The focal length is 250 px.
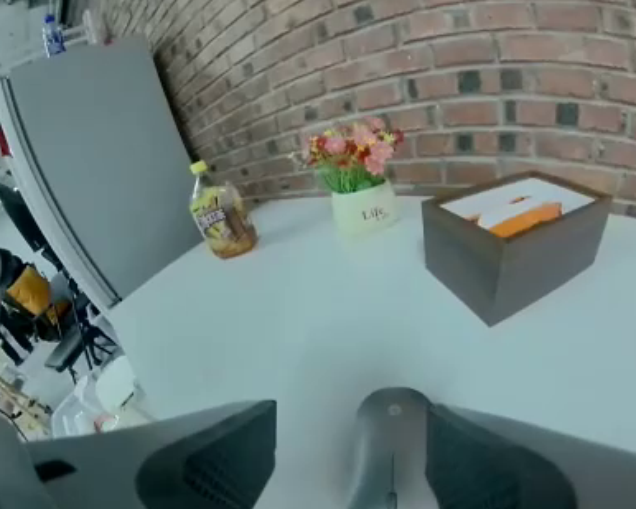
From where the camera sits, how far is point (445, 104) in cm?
43.0

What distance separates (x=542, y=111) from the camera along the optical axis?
0.320m

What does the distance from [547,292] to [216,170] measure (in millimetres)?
1125

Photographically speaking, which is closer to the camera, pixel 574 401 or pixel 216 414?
pixel 216 414

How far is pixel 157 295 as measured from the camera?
0.517 m

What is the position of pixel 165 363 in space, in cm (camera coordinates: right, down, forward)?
(-22.3, 14.9, 31.4)

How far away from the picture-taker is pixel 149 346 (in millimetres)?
362

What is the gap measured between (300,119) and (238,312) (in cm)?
54.3

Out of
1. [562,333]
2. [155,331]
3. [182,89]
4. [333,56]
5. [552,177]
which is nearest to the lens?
[562,333]

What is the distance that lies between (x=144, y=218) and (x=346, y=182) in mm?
814

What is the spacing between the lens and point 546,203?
0.736 feet

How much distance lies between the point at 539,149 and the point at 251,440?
0.595 meters

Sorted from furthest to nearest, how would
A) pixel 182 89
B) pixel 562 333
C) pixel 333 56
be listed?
1. pixel 182 89
2. pixel 333 56
3. pixel 562 333

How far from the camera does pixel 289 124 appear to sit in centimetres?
68.5

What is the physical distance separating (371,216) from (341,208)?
0.057 m

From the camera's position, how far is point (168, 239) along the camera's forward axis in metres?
0.937

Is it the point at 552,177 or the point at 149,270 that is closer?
the point at 552,177

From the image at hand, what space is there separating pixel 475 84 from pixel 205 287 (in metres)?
0.648

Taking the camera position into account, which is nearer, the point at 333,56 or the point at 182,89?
the point at 333,56

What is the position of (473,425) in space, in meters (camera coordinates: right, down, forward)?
(0.043, 0.048, 0.052)

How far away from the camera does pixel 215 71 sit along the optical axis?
726mm

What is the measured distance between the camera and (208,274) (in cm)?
51.9

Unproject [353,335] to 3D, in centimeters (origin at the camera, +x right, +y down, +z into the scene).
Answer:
(3.8, 8.9, 26.2)
